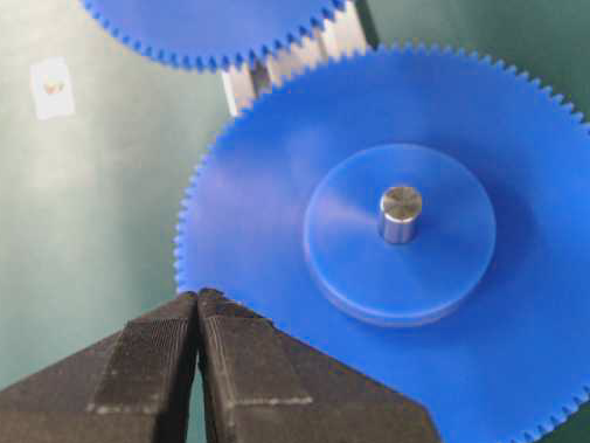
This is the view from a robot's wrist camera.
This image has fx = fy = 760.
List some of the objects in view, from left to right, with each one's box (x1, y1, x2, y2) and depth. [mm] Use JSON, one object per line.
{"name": "small white card", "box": [30, 57, 75, 120], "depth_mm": 357}
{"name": "metal shaft", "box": [379, 185, 423, 244], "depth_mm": 221}

